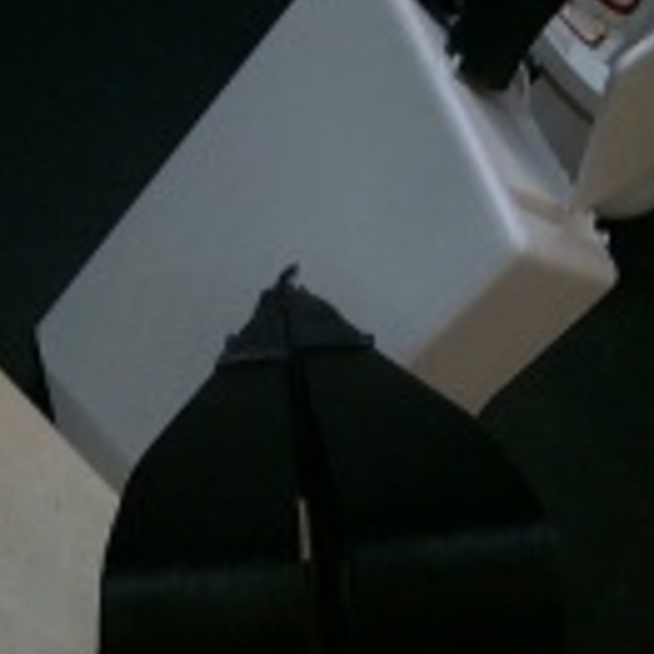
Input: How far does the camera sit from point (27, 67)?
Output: I'd estimate 29.3 cm.
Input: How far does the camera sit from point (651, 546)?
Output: I'd estimate 30.7 cm.
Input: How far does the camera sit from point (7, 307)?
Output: I'd estimate 25.9 cm.
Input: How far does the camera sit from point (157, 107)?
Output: I'd estimate 30.6 cm.
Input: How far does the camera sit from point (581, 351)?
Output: I'd estimate 33.1 cm.
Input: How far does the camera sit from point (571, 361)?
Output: I'd estimate 32.8 cm.
